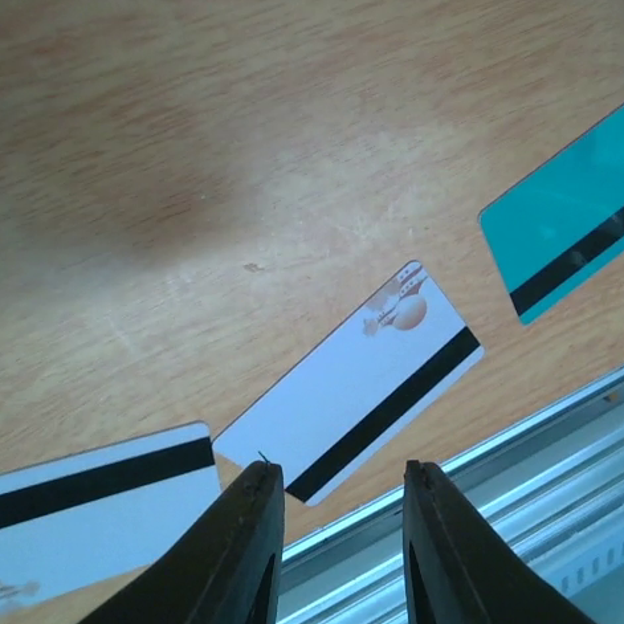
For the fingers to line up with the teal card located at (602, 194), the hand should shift 8.5 cm to the right.
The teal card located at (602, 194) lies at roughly 17.1 cm from the camera.
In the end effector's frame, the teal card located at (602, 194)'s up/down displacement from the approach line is 3.1 cm up.
